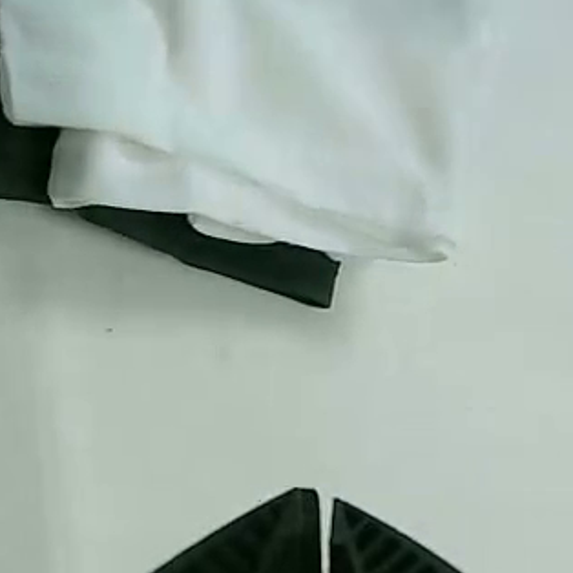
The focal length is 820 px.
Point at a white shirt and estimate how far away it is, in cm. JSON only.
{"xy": [241, 72], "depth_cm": 23.3}
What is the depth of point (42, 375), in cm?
24.5
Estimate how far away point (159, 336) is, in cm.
25.9
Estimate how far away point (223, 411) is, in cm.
26.7
